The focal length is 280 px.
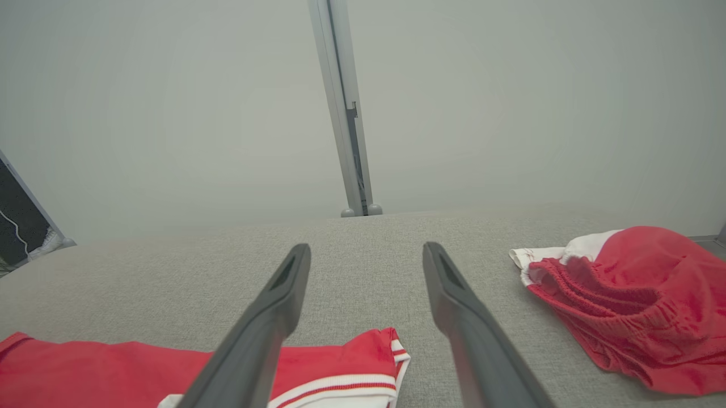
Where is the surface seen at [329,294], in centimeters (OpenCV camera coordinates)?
(-3.6, 7.1, 29.3)

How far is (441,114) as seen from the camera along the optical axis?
0.631 meters

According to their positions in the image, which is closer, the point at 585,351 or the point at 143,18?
the point at 585,351

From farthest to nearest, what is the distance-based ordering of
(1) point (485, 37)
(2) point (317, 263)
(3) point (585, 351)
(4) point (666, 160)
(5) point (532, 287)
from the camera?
1. (4) point (666, 160)
2. (1) point (485, 37)
3. (2) point (317, 263)
4. (5) point (532, 287)
5. (3) point (585, 351)

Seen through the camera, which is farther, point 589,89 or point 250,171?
point 250,171

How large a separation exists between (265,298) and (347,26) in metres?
0.653

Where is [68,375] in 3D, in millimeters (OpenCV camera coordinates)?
(-250, 126, 222)

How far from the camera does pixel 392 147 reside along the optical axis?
2.244ft

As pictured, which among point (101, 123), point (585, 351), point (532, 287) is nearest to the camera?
point (585, 351)

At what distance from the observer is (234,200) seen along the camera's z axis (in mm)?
786

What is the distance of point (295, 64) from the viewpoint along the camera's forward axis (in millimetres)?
604

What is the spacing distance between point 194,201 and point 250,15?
19.78 inches

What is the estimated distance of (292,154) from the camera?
0.707 meters

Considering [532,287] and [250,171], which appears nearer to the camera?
[532,287]

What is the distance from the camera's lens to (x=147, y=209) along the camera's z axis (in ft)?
2.705

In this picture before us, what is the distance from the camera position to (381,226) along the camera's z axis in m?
0.417

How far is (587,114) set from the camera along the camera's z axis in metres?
0.594

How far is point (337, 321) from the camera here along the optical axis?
10.27 inches

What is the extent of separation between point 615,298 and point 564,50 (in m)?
0.568

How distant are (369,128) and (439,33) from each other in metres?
0.238

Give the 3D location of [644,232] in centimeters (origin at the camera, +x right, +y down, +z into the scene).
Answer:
(25.6, 0.4, 24.4)

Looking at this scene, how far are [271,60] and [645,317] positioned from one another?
28.14 inches

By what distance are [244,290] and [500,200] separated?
0.651m
